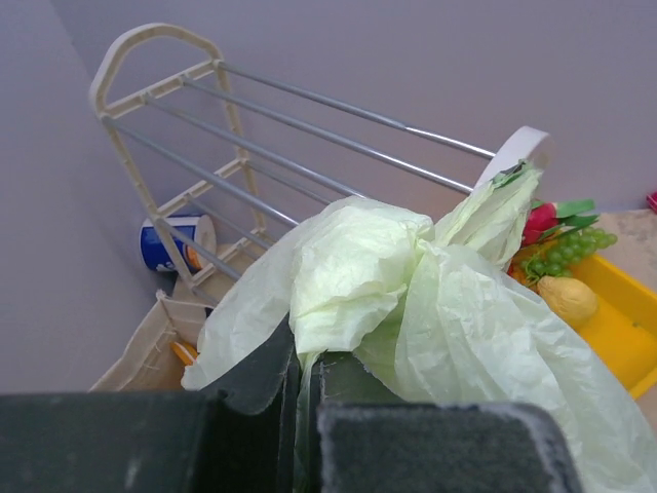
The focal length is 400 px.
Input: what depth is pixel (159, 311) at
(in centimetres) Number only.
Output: 40.4
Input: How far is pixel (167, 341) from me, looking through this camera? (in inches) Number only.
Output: 16.6
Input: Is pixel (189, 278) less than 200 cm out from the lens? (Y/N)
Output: Y
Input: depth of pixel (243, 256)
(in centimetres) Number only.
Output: 77.1
